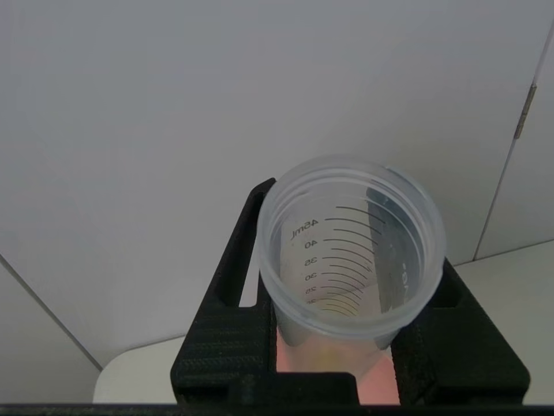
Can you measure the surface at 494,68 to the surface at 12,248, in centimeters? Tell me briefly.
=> Roughly 35.5 cm.
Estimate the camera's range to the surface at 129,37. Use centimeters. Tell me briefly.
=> 19.4 cm, roughly.
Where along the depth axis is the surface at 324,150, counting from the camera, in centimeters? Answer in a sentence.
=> It's about 26.4 cm away.
